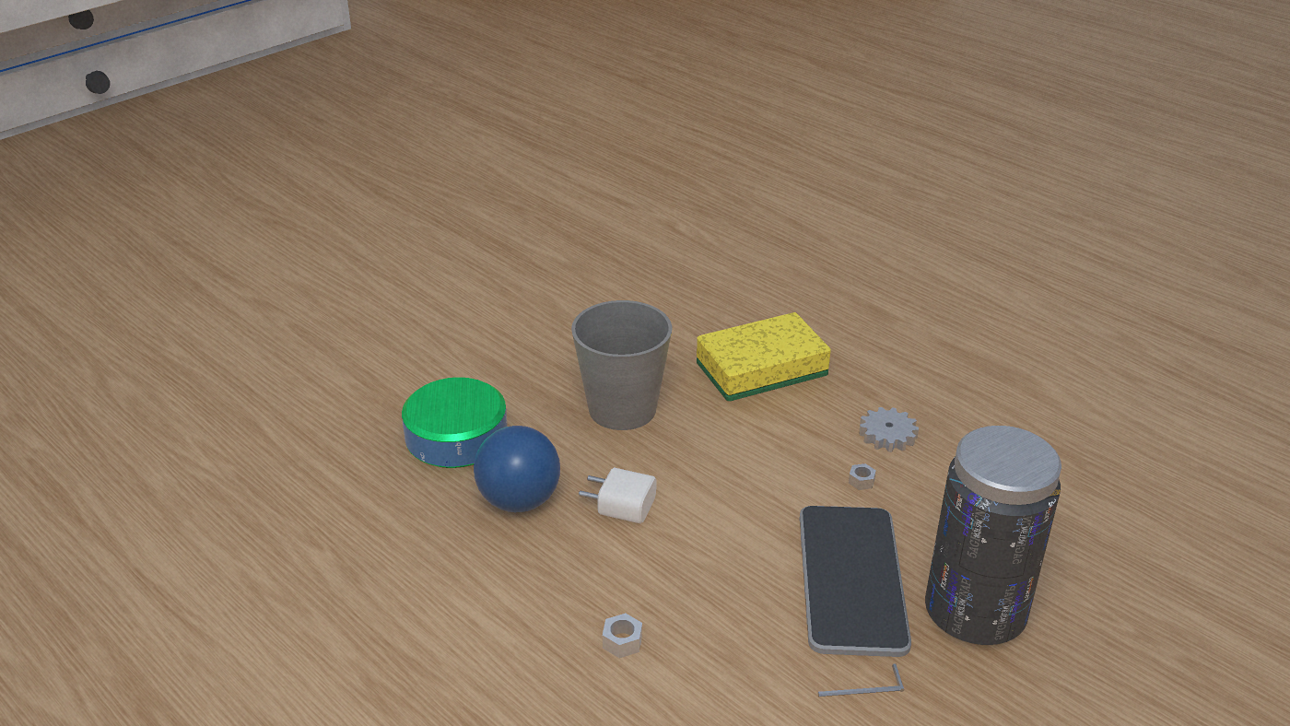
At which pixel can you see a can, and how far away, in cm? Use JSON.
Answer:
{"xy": [451, 420], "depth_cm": 104.6}

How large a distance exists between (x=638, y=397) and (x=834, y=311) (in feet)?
0.871

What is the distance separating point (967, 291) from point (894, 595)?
0.439m

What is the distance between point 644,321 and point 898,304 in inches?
11.40

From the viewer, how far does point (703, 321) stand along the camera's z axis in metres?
1.227

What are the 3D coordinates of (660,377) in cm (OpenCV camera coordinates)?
(1.3, 1.2, 107.5)

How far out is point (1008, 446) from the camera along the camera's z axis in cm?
84.7

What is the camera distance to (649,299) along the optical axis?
1.257m

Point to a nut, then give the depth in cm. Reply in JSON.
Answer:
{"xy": [865, 478], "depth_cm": 102.7}

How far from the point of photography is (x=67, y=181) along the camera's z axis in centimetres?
145.2

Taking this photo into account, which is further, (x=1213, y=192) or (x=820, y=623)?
(x=1213, y=192)

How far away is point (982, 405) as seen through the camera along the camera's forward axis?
112.1 centimetres

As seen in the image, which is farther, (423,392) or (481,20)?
(481,20)

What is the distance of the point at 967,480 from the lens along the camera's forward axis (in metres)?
0.832

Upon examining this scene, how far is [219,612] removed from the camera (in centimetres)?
92.3

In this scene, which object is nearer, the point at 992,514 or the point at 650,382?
the point at 992,514

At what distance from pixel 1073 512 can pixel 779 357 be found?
275 millimetres

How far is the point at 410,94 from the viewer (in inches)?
64.74

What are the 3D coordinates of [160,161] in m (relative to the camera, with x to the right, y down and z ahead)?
(-0.557, -0.232, 1.491)
